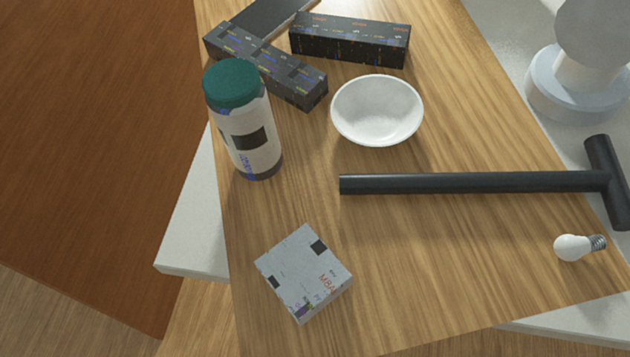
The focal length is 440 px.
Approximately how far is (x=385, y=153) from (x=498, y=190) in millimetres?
136

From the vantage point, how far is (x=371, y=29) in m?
0.595

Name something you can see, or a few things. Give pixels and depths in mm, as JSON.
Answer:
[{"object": "bowl", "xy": [377, 110], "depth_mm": 571}, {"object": "bulb", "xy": [578, 246], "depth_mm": 434}, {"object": "box", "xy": [350, 39], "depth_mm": 588}, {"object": "hammer", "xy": [512, 182], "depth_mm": 479}]

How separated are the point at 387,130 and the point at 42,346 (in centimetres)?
104.0

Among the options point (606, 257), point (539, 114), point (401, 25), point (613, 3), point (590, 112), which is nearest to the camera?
point (613, 3)

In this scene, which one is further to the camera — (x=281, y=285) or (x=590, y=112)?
(x=590, y=112)

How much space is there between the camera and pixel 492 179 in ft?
1.580

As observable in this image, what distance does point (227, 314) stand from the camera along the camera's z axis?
1.078m

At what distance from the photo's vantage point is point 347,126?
55.5 cm

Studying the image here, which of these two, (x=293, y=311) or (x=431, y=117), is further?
(x=431, y=117)

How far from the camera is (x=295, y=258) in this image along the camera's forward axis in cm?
45.1

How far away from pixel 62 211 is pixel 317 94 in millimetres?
439

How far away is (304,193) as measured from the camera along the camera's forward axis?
521 mm

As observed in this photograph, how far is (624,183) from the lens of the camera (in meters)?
0.466

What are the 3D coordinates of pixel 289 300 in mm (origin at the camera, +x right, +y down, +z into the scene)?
(-25, 120, 430)

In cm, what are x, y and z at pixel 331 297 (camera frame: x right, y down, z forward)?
(1.7, 12.0, 44.1)

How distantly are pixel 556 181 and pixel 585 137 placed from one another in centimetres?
9.8

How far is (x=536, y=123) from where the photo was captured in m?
0.545
